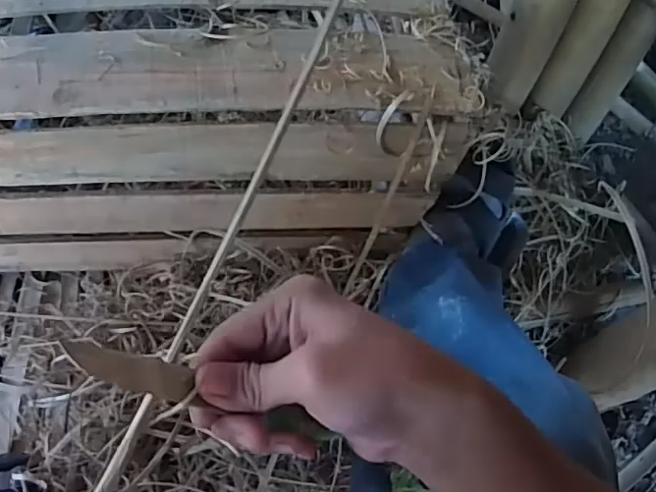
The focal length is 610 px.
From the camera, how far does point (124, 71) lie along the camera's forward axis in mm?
490

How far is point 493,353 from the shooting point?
0.489 metres

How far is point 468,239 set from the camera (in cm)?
75.8

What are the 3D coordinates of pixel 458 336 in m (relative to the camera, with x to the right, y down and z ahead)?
(0.125, 0.080, 0.549)

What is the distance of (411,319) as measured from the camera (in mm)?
630

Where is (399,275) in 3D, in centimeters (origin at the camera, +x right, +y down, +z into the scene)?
(8.9, 3.5, 73.8)

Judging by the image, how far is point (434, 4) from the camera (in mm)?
602

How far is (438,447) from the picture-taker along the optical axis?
0.269m

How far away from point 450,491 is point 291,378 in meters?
0.110

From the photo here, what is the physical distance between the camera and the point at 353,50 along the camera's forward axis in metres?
0.545

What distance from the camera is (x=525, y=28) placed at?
818mm

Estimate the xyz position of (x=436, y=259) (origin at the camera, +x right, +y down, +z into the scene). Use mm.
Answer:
(128, 14, 695)

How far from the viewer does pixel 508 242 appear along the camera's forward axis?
78.4 cm
